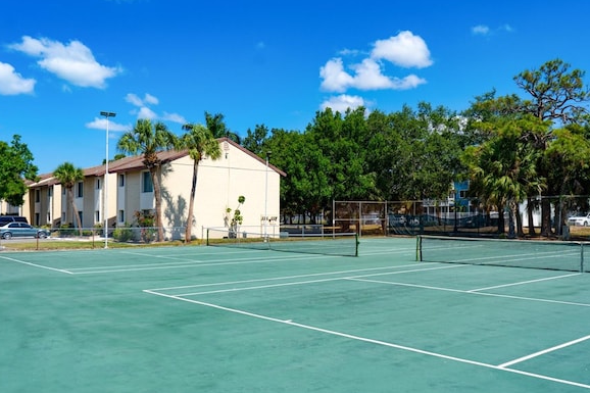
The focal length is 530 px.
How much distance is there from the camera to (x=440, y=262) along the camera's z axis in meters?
24.4

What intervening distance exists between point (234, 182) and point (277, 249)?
1414cm

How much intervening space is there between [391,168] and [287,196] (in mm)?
11135

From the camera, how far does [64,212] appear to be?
58.3m

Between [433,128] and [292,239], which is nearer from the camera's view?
[292,239]

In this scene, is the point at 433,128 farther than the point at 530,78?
Yes

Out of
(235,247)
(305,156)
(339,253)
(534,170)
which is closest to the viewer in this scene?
(339,253)

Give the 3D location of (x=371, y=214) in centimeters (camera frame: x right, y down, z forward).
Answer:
(726, 176, 5094)

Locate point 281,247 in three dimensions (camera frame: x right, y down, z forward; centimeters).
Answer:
(-90, 335, 3504)

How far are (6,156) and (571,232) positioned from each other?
5263 cm

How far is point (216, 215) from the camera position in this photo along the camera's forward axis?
4500 cm

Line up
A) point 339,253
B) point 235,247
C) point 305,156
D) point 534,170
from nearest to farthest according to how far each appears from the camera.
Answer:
point 339,253
point 235,247
point 534,170
point 305,156

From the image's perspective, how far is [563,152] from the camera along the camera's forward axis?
132 ft

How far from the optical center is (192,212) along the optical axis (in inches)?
1633

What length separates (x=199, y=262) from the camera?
24323 millimetres

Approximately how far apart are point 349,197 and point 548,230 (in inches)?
702

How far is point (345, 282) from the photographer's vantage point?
1737cm

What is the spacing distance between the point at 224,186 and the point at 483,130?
25.8m

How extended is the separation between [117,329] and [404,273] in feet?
40.9

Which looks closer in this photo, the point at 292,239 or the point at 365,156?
the point at 292,239

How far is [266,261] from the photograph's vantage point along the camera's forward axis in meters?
24.8

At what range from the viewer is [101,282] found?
17.2 metres

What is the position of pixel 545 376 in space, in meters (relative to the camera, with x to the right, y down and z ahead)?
(3.43, 2.46, 7.28)
